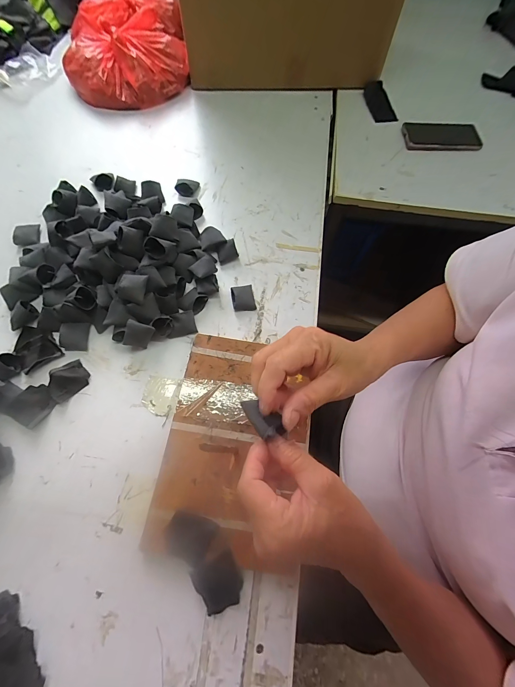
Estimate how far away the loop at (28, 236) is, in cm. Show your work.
Edge pixels: (12, 235), (40, 235)
Physical span across the view ≈ 4.8 cm
Apparent span = 40 − 12 = 28 px
Focal length ≈ 280 px
Distance = focal length × physical span / apparent span = 280 × 4.8 / 28 = 48.0 cm
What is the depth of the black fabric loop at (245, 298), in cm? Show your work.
Edge pixels: (241, 286), (245, 311)
Physical span across the view ≈ 4.2 cm
Apparent span = √((245 − 241)² + (311 − 286)²) = 25 px
Distance = focal length × physical span / apparent span = 280 × 4.2 / 25 = 47.0 cm
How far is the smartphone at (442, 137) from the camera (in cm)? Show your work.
Edge pixels: (402, 136), (480, 138)
Physical span across the view ≈ 16.5 cm
Apparent span = √((480 − 402)² + (138 − 136)²) = 78 px
Distance = focal length × physical span / apparent span = 280 × 16.5 / 78 = 59.2 cm
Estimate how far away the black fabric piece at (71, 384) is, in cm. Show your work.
Edge pixels: (51, 397), (88, 371)
Physical span across the view ≈ 6.3 cm
Apparent span = √((88 − 51)² + (397 − 371)²) = 45 px
Distance = focal length × physical span / apparent span = 280 × 6.3 / 45 = 39.2 cm
